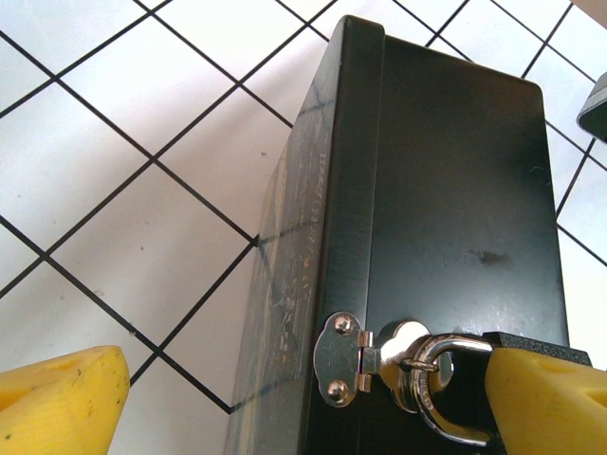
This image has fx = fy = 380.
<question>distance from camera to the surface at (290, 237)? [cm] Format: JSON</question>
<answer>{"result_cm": 14.8}</answer>
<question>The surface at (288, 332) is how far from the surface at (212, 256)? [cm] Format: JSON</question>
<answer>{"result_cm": 16.7}</answer>
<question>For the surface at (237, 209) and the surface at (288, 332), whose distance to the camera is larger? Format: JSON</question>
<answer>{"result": "surface at (237, 209)"}</answer>
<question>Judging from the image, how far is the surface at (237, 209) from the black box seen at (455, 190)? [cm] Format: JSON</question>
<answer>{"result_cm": 19.4}</answer>
